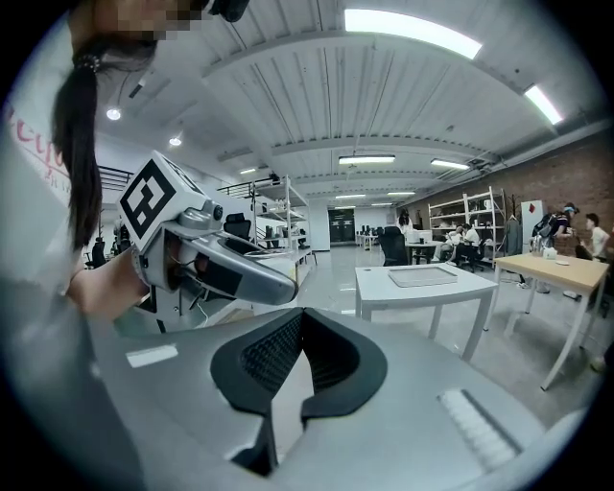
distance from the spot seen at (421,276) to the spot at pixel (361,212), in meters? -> approximately 4.9 meters
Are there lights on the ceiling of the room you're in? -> Yes, there are several bright lights on the ceiling.
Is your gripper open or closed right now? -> It looks closed.
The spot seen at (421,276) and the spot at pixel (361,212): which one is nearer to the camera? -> the spot seen at (421,276)
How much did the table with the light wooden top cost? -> I can't tell what that table cost from a photo.
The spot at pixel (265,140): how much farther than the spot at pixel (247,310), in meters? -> approximately 0.7 meters
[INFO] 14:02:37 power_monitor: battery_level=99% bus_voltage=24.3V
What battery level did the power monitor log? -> 99%
